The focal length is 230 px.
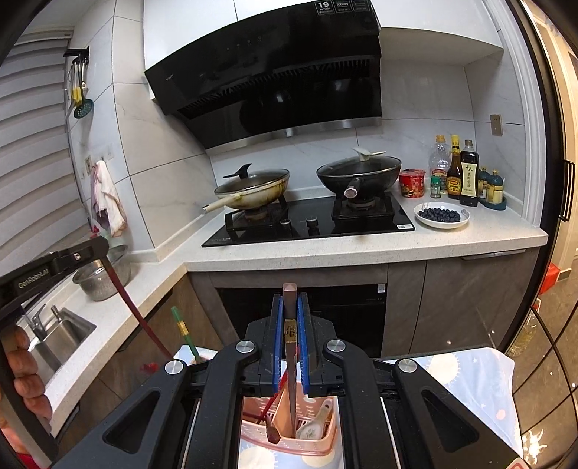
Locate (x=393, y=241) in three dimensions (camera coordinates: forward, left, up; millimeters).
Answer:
(600, -293, -19)

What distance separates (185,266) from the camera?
75.9 centimetres

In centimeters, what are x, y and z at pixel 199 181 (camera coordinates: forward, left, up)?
(109.5, 45.8, 27.6)

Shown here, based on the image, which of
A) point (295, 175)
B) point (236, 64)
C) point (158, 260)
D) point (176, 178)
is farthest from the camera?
point (295, 175)

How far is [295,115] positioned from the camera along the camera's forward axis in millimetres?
922

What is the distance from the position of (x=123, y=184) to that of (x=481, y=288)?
4.340 feet

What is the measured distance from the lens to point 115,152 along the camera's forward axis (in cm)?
64.2

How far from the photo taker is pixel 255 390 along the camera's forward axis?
63 mm

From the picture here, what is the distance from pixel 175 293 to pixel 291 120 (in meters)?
0.852

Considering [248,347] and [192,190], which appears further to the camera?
[192,190]

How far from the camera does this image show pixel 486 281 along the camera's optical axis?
53.5 cm

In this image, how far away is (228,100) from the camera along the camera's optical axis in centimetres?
85.6

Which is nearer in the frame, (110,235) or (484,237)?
(484,237)

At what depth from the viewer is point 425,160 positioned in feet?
3.098

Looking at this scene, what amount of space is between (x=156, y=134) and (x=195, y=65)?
33.5 cm

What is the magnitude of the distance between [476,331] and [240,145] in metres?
1.368

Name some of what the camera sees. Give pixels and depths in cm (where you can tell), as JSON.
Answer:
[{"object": "ceramic spoon", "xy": [315, 422], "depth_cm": 21.5}, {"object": "patterned cloth", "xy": [464, 389], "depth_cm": 22.8}, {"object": "green chopstick", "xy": [182, 329], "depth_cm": 25.4}, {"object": "dark brown chopstick", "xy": [290, 366]}]

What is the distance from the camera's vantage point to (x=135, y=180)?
70.1 centimetres
